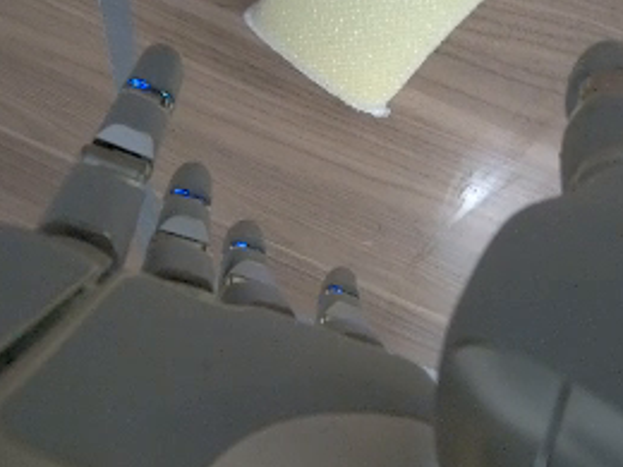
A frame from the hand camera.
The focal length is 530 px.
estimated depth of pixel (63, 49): 0.330 metres
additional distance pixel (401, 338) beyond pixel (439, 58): 0.192 metres
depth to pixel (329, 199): 0.337 metres
